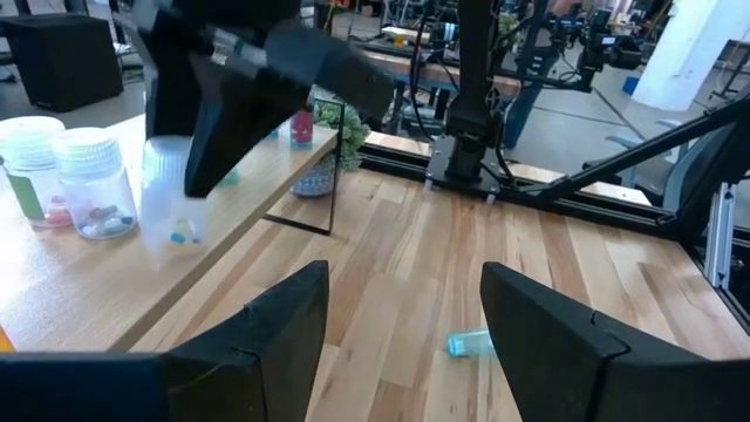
Input: The white cap at (84, 147) — how far ahead of the fingertips along the approach axis (millimeters)?
Output: about 113 mm
Input: Does the white cap at (84, 147) appear on the left or right relative to the tool tip?
Output: left
Input: The bottle at (91, 174) within 100 mm of the fingers' ends? (Y/N)
Output: N
Input: In camera terms, does the TCP go up or down to point at the white cap at (84, 147)?
Output: up
